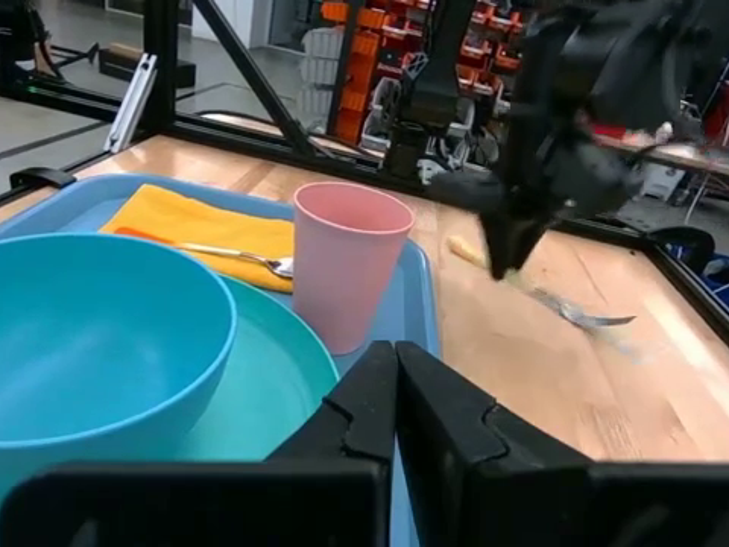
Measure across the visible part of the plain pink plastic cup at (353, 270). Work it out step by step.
Actual span ≈ 6.6 cm
Opposite edges: (295, 247), (387, 285)
Span in pixels = √((387 − 295)² + (285 − 247)²) = 100 px
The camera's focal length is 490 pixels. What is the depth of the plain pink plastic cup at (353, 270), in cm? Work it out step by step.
Depth = focal length × actual span ÷ span in pixels = 490 × 6.6 ÷ 100 = 32.3 cm
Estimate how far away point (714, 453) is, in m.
0.347
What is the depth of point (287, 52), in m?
4.864
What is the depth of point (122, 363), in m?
0.283
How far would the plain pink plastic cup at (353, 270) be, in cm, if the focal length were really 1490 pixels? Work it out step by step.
Depth = focal length × actual span ÷ span in pixels = 1490 × 6.6 ÷ 100 = 98.3 cm
